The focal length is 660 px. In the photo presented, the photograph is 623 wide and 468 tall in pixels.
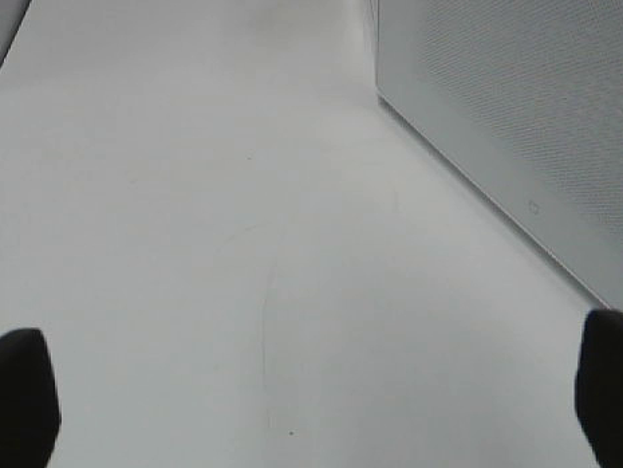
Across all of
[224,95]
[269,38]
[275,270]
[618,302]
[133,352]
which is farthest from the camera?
[269,38]

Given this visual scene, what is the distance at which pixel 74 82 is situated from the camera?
1.944 feet

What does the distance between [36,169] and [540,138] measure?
37.8cm

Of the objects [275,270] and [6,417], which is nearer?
[6,417]

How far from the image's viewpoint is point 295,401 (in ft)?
1.280

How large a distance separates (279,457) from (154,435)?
0.074m

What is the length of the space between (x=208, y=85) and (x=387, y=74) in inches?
6.46

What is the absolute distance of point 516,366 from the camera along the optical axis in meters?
0.393

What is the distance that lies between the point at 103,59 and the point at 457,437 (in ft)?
1.493

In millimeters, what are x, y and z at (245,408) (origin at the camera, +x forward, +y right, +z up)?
(390, -38, -102)

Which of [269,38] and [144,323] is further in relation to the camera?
[269,38]

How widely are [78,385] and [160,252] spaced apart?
0.341 ft

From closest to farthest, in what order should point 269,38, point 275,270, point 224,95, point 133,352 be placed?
point 133,352, point 275,270, point 224,95, point 269,38

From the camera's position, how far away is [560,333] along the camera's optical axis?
1.326 ft

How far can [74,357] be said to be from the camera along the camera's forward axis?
1.375 ft

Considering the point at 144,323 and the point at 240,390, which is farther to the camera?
the point at 144,323

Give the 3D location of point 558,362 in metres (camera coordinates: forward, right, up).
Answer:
(0.393, 0.145, -0.076)

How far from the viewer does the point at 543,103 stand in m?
0.369

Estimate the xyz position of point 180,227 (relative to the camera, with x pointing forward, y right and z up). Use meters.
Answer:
(0.479, -0.095, 0.005)

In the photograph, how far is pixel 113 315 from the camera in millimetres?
436

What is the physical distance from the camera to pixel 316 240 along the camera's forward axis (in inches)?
18.19

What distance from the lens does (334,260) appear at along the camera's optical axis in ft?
1.478

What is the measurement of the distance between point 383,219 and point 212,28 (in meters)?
0.285
